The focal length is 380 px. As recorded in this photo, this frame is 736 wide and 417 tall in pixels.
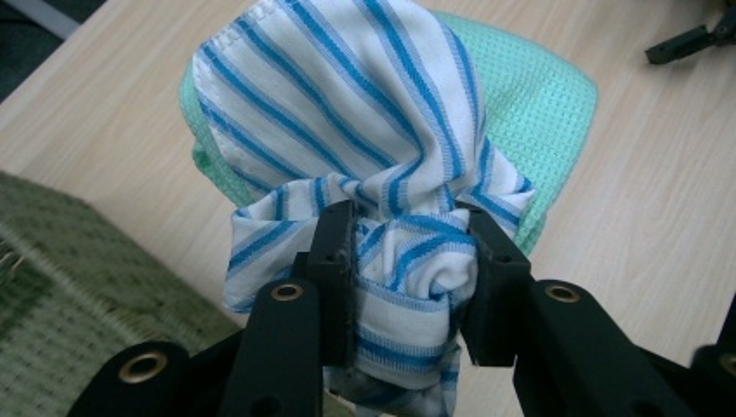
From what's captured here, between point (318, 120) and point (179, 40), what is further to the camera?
point (179, 40)

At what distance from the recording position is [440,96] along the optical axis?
0.092 m

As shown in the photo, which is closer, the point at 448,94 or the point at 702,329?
the point at 448,94

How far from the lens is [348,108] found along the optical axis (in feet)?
0.321

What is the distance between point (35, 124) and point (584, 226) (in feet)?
1.562

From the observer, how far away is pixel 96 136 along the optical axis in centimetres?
32.9

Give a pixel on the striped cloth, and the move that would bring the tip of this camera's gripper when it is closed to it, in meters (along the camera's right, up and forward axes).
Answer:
(348, 105), offset (-0.015, 0.034, -0.016)

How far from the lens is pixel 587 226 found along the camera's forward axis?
293mm

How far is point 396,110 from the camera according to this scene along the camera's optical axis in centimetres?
9.5

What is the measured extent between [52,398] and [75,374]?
20 mm

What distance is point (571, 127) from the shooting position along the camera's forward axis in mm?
121

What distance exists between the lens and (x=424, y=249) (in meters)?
0.085

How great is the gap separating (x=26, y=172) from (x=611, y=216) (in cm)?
48.8

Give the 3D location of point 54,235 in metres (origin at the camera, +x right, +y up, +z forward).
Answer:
(-0.173, -0.015, 0.207)

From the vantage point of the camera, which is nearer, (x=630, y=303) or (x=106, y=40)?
(x=630, y=303)

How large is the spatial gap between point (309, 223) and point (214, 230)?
0.224 meters

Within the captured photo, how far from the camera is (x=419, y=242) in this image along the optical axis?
87 millimetres

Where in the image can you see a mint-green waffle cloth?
[556,105]

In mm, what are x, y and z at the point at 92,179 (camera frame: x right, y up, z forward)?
(-234, 25, 318)
